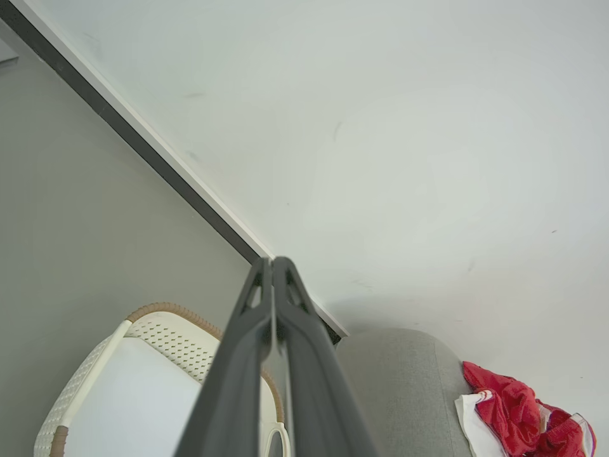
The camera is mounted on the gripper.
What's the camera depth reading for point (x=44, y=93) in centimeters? 51.2 cm
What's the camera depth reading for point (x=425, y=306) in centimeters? 81.0 cm
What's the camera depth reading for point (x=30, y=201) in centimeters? 42.0 cm
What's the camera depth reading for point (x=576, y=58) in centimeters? 47.7 cm
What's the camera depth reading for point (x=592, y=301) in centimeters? 72.8 cm
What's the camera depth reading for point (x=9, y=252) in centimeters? 37.1 cm
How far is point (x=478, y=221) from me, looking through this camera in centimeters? 65.1 cm
